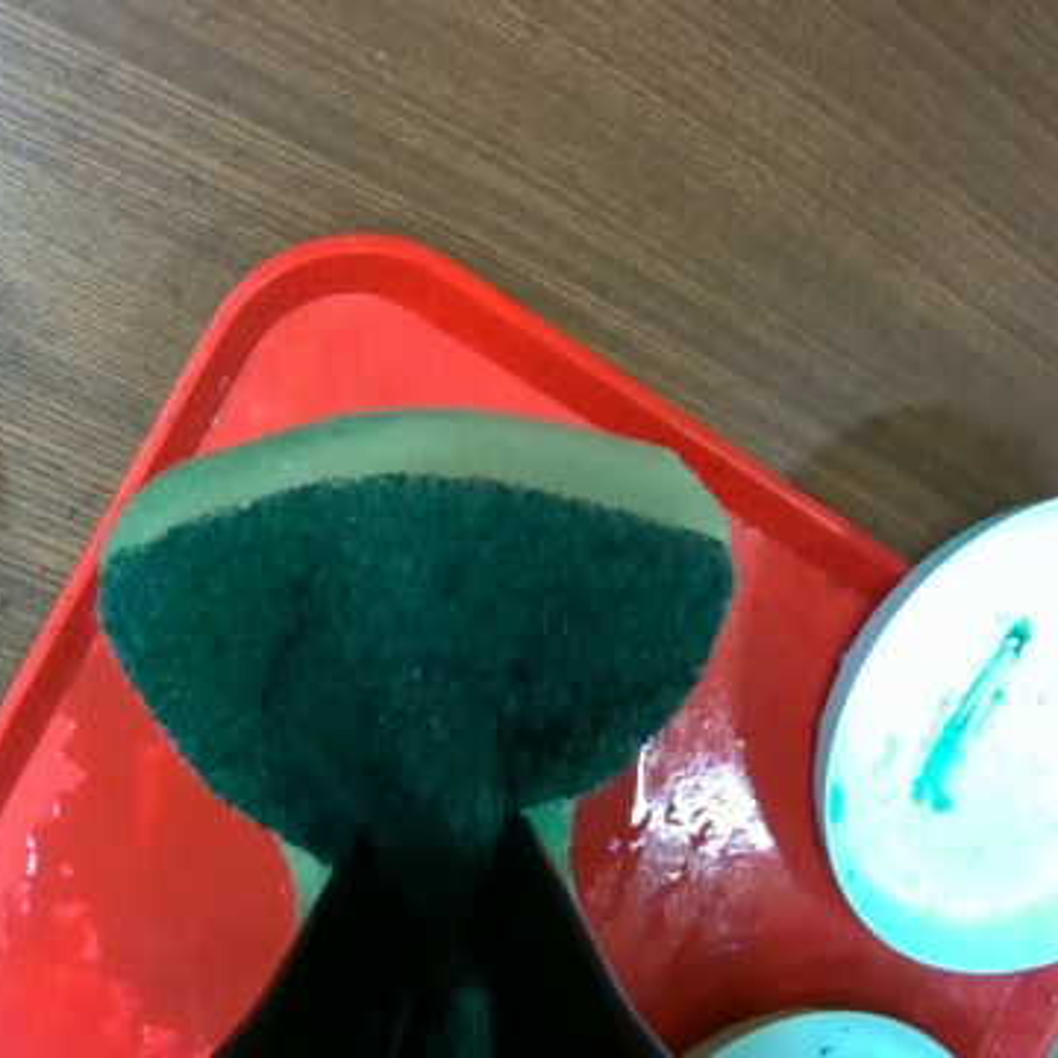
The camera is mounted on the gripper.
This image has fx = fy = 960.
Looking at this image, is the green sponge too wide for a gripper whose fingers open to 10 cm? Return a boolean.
False
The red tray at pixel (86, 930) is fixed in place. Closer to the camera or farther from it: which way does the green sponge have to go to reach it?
farther
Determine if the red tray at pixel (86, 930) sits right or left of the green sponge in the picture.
left
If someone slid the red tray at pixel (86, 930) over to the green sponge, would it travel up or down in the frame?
up
